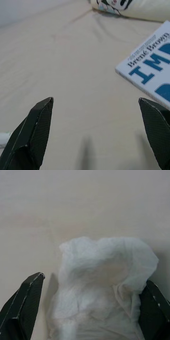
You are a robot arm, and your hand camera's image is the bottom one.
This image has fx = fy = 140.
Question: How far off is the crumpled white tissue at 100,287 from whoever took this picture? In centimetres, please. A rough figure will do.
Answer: 9cm

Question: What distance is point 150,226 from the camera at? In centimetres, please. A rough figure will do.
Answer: 11cm

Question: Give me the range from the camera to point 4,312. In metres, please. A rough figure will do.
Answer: 0.07m

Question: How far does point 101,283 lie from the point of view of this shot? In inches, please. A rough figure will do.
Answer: 4in

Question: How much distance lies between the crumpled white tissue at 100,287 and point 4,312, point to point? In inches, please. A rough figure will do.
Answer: 2in

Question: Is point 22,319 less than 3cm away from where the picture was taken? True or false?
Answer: false

